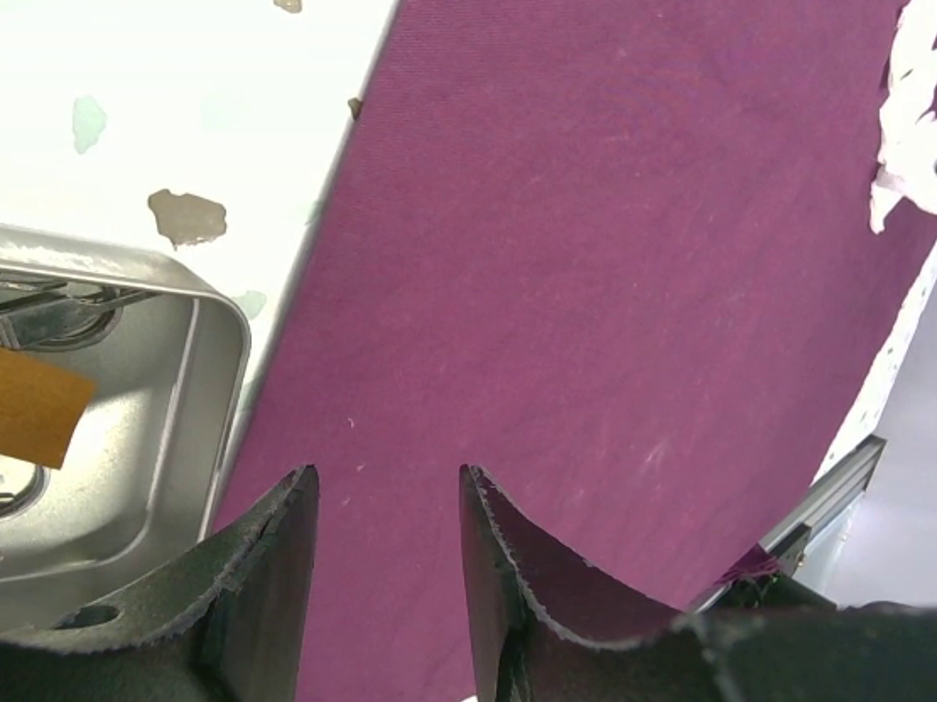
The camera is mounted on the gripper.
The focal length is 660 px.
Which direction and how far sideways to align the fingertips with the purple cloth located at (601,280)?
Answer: The off-center distance of the purple cloth located at (601,280) from the gripper centerline is 3.2 inches right.
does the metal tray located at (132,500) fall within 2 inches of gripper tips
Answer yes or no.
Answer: no
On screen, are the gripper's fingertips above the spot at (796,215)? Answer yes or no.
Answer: No.
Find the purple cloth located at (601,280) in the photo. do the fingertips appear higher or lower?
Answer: In the photo, the fingertips appear lower than the purple cloth located at (601,280).
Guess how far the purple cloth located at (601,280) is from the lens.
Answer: From where the picture was taken, the purple cloth located at (601,280) is about 10.7 inches away.
